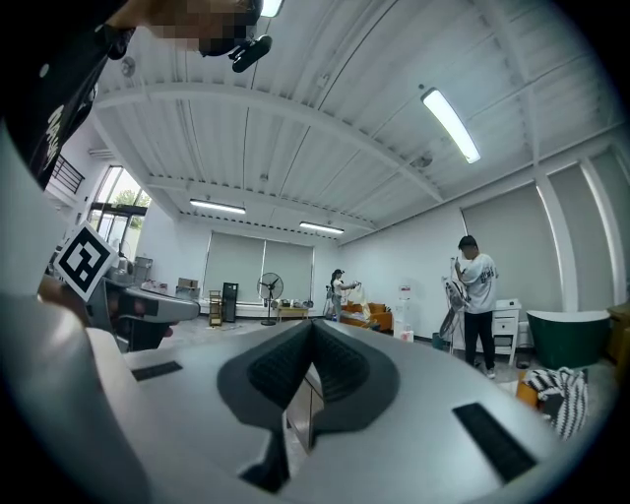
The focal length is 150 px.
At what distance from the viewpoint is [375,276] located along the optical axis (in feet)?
12.451

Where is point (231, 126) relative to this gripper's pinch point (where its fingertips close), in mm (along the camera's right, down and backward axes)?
(-991, -1499, -1203)

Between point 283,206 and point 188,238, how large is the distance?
3.269 m

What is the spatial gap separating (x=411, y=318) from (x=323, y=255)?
135.14 inches

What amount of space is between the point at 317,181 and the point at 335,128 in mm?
1157

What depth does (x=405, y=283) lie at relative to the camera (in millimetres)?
2746

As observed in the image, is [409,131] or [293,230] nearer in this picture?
[409,131]

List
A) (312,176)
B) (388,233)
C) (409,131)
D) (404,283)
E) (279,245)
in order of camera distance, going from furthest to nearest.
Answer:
(279,245), (388,233), (404,283), (312,176), (409,131)

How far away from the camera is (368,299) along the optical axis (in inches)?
152.49

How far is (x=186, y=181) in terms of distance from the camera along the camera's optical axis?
2.127 metres

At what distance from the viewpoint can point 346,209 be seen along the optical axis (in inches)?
128.98

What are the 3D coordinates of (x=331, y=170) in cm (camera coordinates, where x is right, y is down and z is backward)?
(23.1, -119.7, -211.4)

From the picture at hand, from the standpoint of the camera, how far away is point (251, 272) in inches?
166.59

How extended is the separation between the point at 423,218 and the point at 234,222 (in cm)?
503.1

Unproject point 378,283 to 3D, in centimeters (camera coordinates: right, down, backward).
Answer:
(164.2, 91.0, -367.7)

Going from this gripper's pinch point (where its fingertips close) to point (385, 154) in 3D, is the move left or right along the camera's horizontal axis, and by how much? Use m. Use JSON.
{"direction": "right", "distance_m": 0.843}

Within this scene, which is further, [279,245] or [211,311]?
[279,245]

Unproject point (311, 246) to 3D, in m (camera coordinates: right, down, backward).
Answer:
(-0.166, -0.070, -5.211)

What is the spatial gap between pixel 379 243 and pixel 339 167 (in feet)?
8.255

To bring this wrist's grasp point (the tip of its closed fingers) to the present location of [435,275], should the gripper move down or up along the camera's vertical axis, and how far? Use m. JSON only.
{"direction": "down", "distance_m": 0.462}

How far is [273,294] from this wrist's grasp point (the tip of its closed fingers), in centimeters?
403.4

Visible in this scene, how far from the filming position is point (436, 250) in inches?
96.12

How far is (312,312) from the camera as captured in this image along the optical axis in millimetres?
4666

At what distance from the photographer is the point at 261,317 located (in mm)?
3881

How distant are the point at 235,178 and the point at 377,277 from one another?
392.2 centimetres

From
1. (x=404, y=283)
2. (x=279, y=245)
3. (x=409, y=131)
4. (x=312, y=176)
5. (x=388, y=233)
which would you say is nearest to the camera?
(x=409, y=131)
